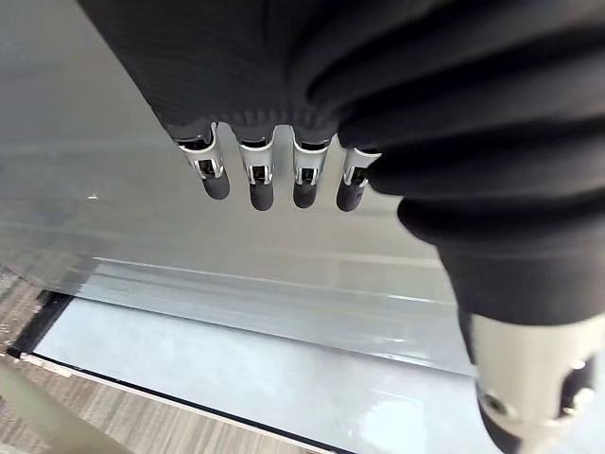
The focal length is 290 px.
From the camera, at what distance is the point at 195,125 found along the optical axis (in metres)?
0.08

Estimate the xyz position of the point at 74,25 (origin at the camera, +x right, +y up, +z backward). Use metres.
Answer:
(-0.110, 0.098, -0.131)

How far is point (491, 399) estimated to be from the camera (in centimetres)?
9.6

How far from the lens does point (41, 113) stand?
0.18 metres

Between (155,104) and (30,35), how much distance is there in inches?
5.68

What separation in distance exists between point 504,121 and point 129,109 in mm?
188

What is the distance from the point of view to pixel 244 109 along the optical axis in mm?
61

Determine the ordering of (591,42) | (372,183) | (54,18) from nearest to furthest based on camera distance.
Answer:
(591,42), (372,183), (54,18)

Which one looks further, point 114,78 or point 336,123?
point 114,78

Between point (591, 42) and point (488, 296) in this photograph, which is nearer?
point (591, 42)

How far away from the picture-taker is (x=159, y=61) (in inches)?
2.14

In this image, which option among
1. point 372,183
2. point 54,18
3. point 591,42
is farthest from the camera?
point 54,18

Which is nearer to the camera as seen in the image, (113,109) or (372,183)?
(372,183)

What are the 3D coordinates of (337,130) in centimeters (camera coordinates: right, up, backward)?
(0.6, 2.2, -6.0)

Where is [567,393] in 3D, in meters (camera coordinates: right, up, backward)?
(0.069, -0.042, -0.076)

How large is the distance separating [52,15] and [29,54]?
0.04 m

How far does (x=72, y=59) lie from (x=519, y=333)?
221mm

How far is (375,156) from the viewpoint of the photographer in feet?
0.31

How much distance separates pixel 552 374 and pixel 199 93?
0.11 metres

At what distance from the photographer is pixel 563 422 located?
86 millimetres

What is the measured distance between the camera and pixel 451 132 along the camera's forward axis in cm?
4.1

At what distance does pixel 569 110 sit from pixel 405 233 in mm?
149

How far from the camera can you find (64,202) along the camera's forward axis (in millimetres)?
271
